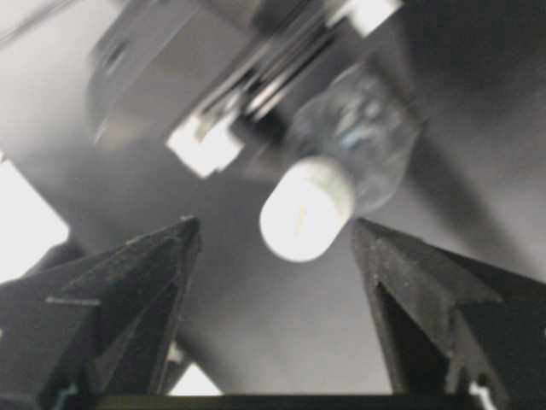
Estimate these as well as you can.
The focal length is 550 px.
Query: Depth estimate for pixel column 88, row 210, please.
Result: 50.9 centimeters
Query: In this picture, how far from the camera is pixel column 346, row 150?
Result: 26.4 centimeters
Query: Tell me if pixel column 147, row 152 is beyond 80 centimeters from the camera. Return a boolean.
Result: False
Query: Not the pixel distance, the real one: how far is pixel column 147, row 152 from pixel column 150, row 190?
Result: 3.4 centimeters
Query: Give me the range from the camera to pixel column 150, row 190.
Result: 47.6 centimeters
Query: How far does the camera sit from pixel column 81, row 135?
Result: 47.9 centimeters
